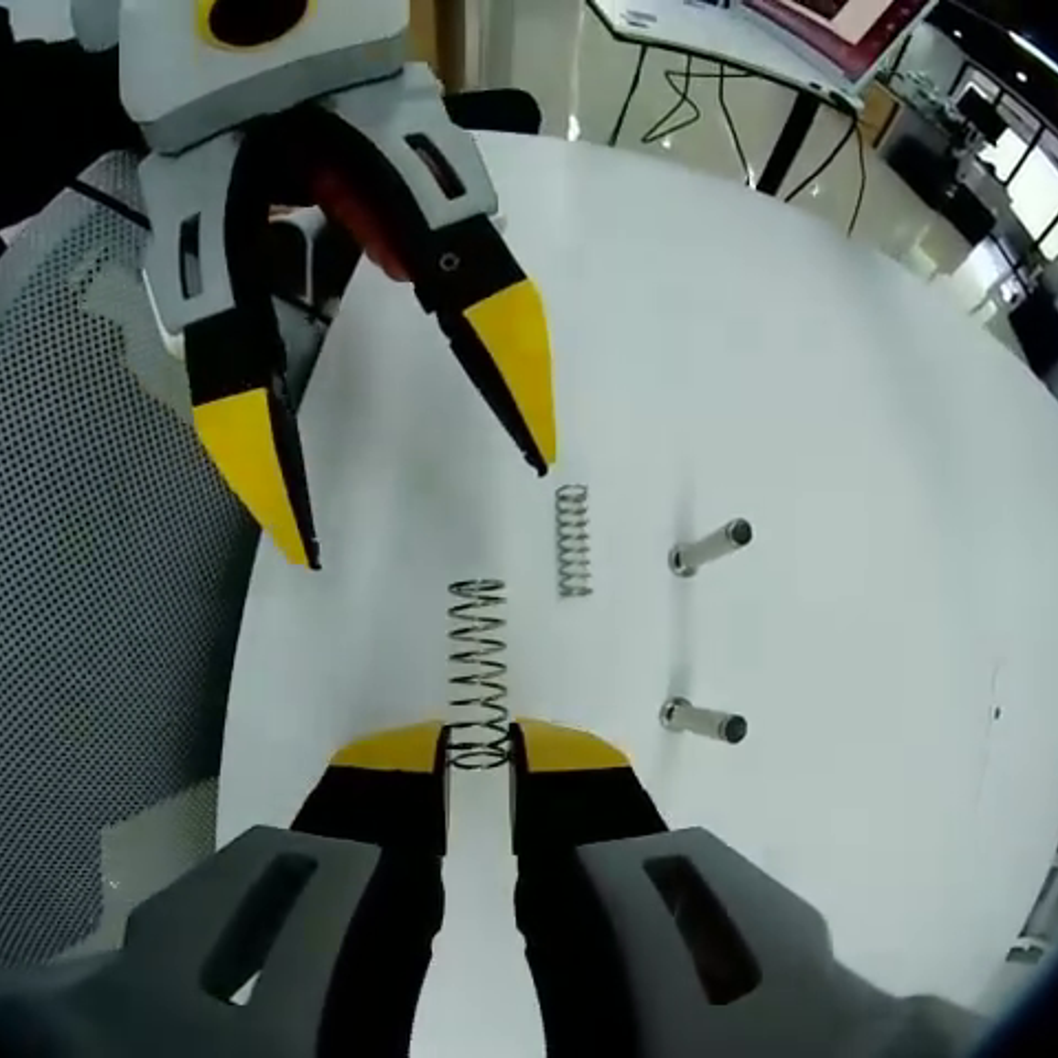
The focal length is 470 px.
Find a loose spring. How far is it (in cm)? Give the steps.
Location: (571, 538)
Opposite edges: (570, 483), (574, 598)
Apparent size = √((574 − 570)² + (598 − 483)²) = 115 px
True size ≈ 5.7 cm
Depth = focal length × true size ÷ apparent size = 470 × 5.7 ÷ 115 = 23.3 cm
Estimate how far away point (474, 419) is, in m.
0.241
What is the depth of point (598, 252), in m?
0.279
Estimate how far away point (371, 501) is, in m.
0.230
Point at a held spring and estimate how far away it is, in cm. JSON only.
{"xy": [477, 664], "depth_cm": 20.6}
